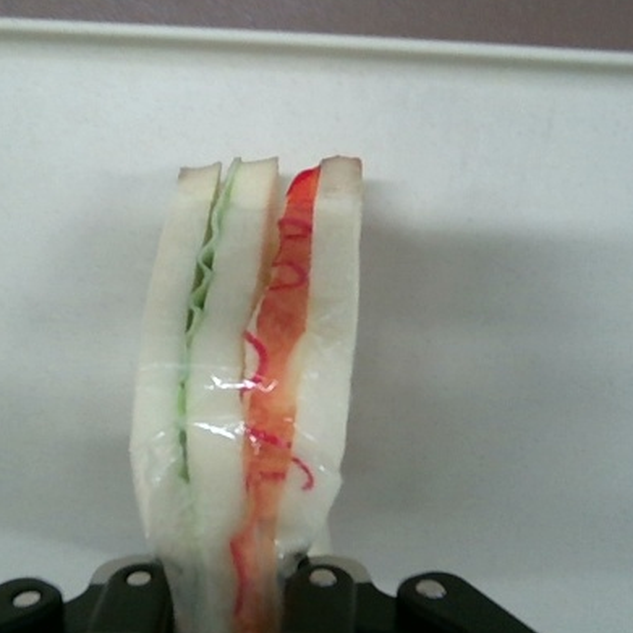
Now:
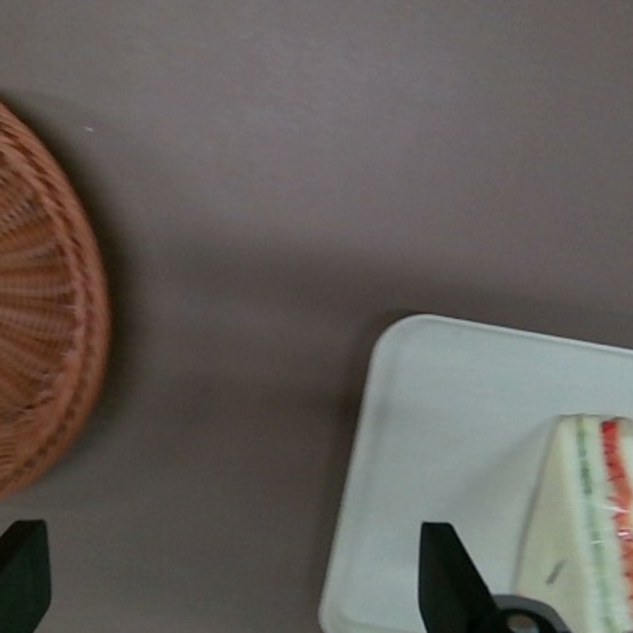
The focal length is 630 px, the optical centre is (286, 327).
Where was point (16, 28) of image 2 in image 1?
out of view
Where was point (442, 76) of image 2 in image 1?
out of view
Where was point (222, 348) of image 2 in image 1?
out of view
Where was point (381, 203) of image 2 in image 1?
out of view
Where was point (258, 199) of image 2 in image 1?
out of view
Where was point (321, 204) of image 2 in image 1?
out of view
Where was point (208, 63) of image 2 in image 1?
out of view
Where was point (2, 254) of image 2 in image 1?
out of view
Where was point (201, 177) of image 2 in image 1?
out of view
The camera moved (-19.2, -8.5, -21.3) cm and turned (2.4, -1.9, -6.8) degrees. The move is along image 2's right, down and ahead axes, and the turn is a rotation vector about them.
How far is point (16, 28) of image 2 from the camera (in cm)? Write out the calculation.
Match in image 1: out of view, so can't triangulate
Depth ≈ 38.8 cm
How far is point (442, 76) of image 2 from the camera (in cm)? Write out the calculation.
Match in image 1: out of view, so can't triangulate
Depth ≈ 37.6 cm
